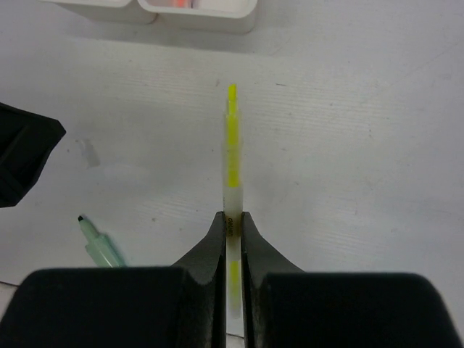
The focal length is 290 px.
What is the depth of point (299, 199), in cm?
28.9
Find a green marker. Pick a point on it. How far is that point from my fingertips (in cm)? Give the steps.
Where the fingertips would meet: at (235, 212), depth ~ 14.9 cm
Green marker: at (100, 249), depth ~ 31.4 cm
Ahead = object depth - fingertip depth = 31.4 - 14.9 = 16.5 cm
Right of the fingertips ~ -15.1 cm
Down from the fingertips ~ 6.1 cm
Distance = sqrt(ahead**2 + right**2 + down**2) = sqrt(16.5**2 + (-15.1)**2 + 6.1**2) = 23.2 cm
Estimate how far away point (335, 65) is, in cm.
27.1
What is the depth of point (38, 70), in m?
0.31
